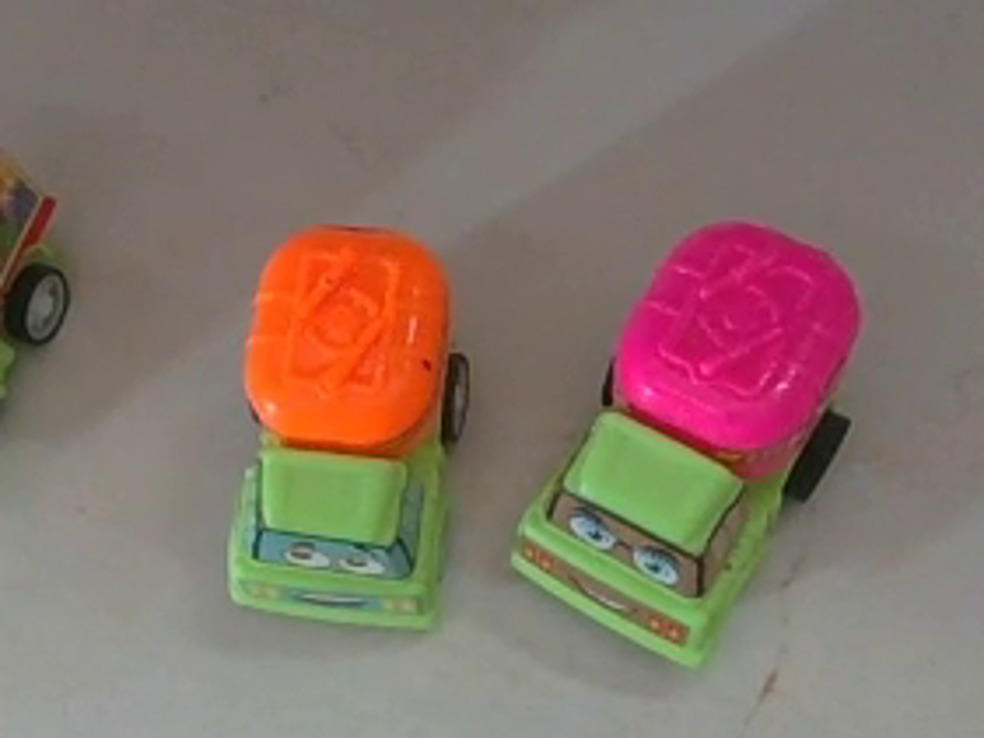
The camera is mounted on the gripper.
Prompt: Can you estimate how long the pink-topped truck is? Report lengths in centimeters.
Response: 5.5 cm

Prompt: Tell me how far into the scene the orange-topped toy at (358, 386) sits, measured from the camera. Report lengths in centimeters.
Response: 17.3 cm

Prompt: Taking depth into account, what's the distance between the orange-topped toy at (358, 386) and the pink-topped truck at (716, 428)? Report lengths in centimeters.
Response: 4.3 cm

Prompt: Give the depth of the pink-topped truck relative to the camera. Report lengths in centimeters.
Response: 16.3 cm

